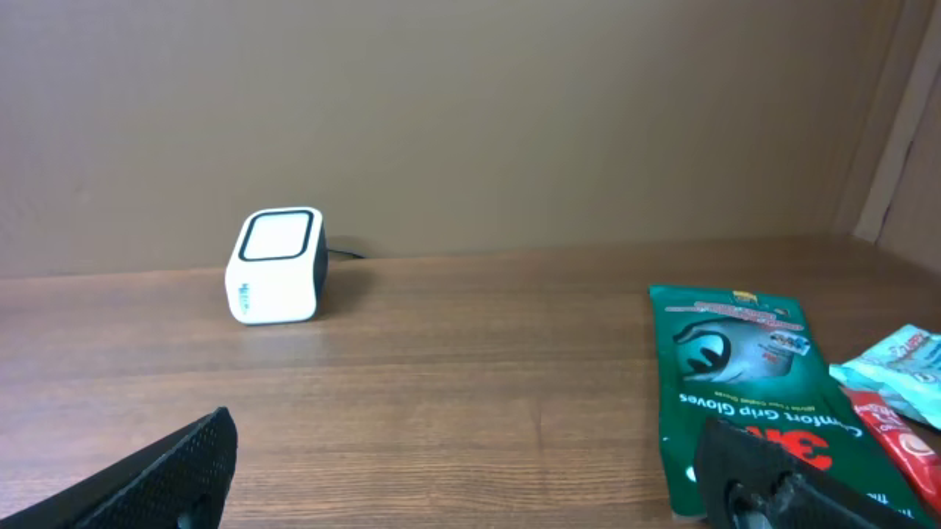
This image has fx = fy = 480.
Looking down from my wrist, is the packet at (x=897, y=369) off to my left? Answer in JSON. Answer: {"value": false}
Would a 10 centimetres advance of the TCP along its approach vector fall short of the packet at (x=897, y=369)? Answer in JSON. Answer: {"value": true}
